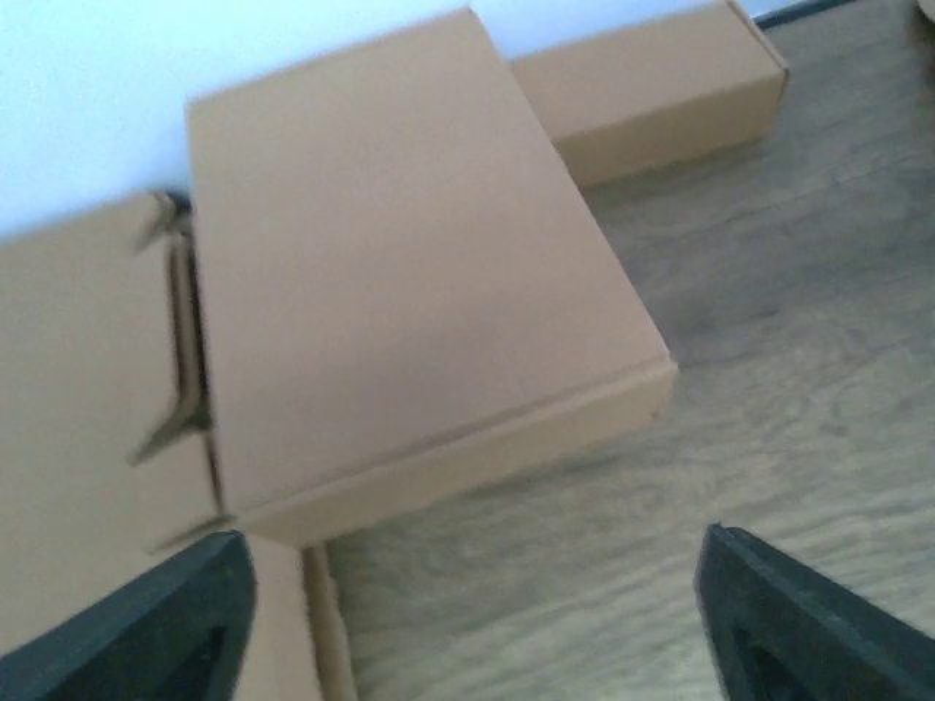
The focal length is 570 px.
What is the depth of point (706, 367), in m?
0.350
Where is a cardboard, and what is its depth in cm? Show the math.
Pixel: (420, 303)
Endpoints: (206, 338), (586, 209)
Apparent size = √((586 − 206)² + (338 − 209)²) = 401 px
Actual size ≈ 18.2 cm
Depth = focal length × actual size / apparent size = 570 × 18.2 / 401 = 25.9 cm
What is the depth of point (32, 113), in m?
0.404
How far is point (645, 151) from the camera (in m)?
0.410
